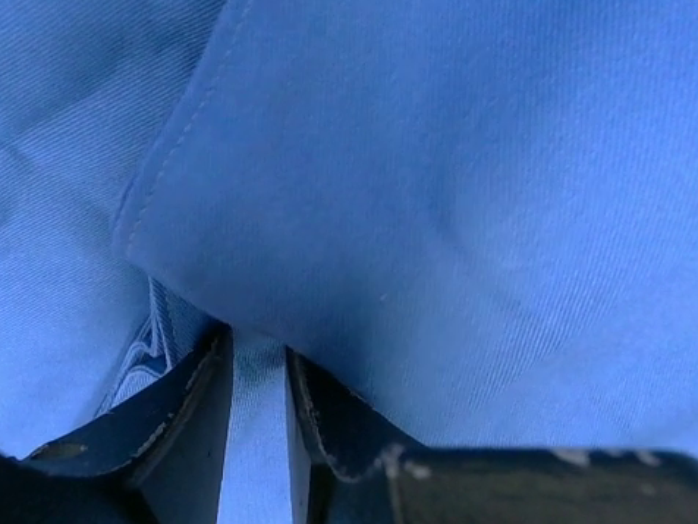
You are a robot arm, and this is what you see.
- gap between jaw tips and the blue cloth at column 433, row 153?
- Roughly 2.5 in.
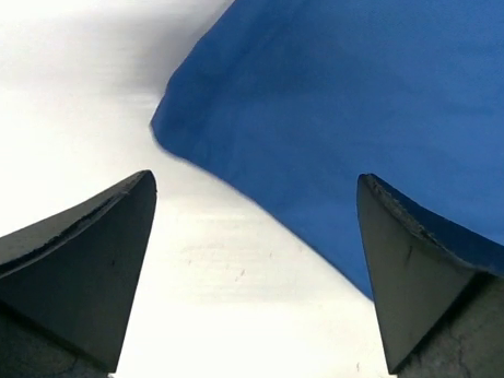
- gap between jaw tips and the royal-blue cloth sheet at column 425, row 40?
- Roughly 4.2 in.
